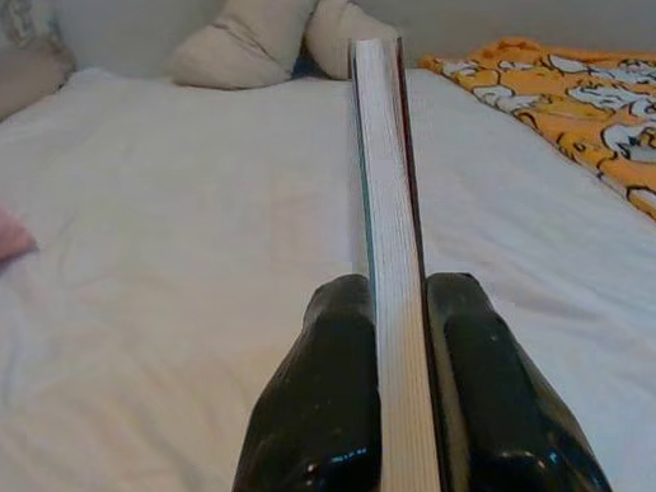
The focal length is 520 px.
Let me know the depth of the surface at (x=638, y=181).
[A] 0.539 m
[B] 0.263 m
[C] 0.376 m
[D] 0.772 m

[A]

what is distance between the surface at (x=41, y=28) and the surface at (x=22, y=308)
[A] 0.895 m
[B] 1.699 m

[A]

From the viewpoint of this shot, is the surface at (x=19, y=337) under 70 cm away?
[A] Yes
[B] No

[A]

